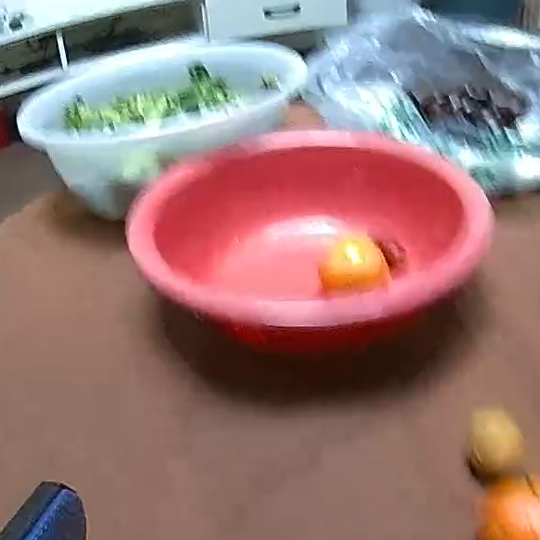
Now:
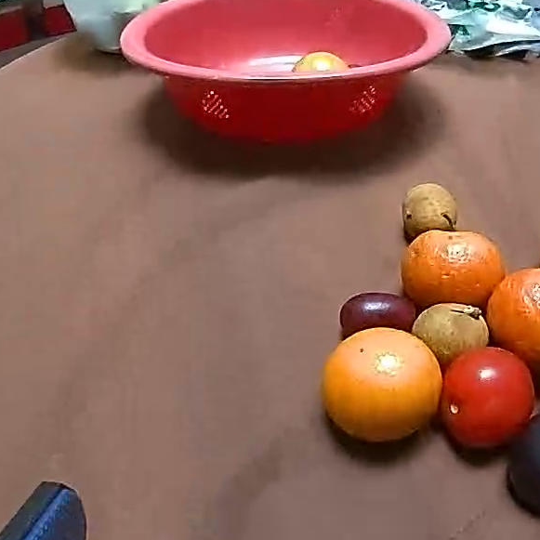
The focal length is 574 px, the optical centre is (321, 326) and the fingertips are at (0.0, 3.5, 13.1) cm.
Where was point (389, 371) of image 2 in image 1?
out of view
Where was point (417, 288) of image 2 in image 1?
out of view
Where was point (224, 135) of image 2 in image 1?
[257, 352]
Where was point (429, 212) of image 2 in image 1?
[501, 456]
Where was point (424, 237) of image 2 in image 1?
[500, 496]
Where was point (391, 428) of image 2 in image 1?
out of view
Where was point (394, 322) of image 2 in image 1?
out of view
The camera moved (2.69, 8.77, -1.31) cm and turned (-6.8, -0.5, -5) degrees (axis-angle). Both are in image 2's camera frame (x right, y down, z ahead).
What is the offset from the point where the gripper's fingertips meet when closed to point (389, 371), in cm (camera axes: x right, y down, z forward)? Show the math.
Match in image 1: out of view, so can't triangulate
Estimated depth ~ 18.2 cm
Right of the camera = (x - centre x) * depth / focal length = (389 - 321) * 18.2 / 574 = 2.2 cm
Down from the camera = (y - centre y) * depth / focal length = (371 - 326) * 18.2 / 574 = 1.4 cm
From the fingertips = (right, down, depth) - fingertips = (2.2, 1.4, 18.2) - (0.0, 3.5, 13.1) = (2.2, -2.1, 5.1) cm
Would the fingertips close on that exact spot? no
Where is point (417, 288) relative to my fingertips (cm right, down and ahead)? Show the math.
Match in image 1: out of view, so can't triangulate
Estimated depth ~ 22.9 cm
Right of the camera = (x - centre x) * depth / focal length = (417 - 321) * 22.9 / 574 = 3.8 cm
Down from the camera = (y - centre y) * depth / focal length = (288 - 326) * 22.9 / 574 = -1.5 cm
From the fingertips = (right, down, depth) - fingertips = (3.8, -1.5, 22.9) - (0.0, 3.5, 13.1) = (3.8, -5.0, 9.8) cm
Would the fingertips close on that exact spot? no
